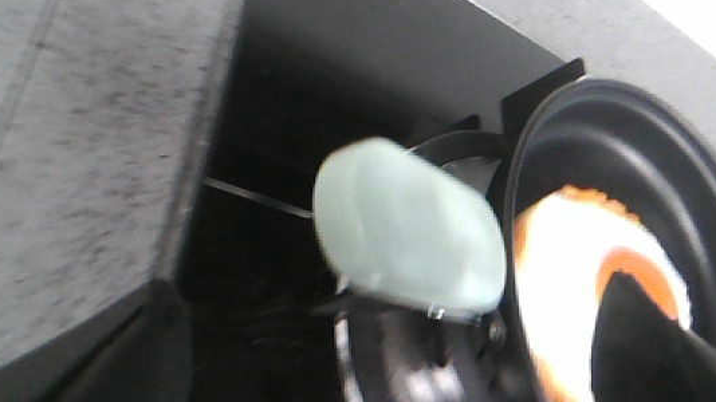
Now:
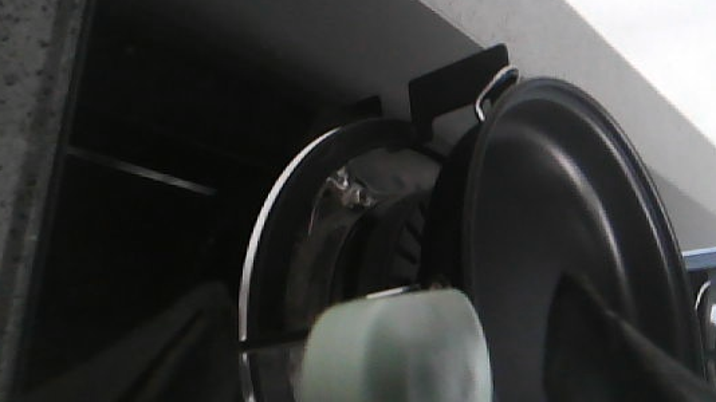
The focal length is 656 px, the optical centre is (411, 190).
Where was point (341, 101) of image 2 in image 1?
[439, 117]
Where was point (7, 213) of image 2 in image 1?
[169, 190]
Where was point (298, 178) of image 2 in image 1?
hidden
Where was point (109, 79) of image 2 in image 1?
[248, 95]
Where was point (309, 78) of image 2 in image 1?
[411, 98]
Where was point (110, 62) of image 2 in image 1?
[250, 82]
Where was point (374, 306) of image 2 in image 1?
moved
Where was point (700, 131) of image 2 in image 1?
out of view
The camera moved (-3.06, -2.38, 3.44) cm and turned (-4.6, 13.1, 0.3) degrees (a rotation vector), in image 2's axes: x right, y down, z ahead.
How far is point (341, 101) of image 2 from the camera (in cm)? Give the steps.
Same point in image 1: (439, 117)
Lens distortion: small
Corrected for the turn = (439, 117) rotated by (4.6, -13.1, -0.3) degrees = (286, 61)
Shift in x = 286 − 341 = -55 px
Pixels from centre = 286 − 411 = -125 px
Depth = (focal length × move right − pixels from centre × move ahead) ÷ shift = (656 × (-3.06) − (-125) × 3.44) ÷ (-55) = (-2007.36 − (-430)) ÷ (-55) = -1577.36 ÷ (-55) = 28.7 cm
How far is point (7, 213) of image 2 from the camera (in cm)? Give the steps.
Same point in image 1: (169, 190)
Lens distortion: small
Corrected for the turn = (169, 190) rotated by (4.6, -13.1, -0.3) degrees = (-22, 136)
Shift in y = 136 − 213 = -77 px
Pixels from centre = 136 − 190 = -54 px
Depth = (focal length × move down − pixels from centre × move ahead) ÷ shift = (656 × (-2.38) − (-54) × 3.44) ÷ (-77) = (-1561.28 − (-185.76)) ÷ (-77) = -1375.52 ÷ (-77) = 17.9 cm
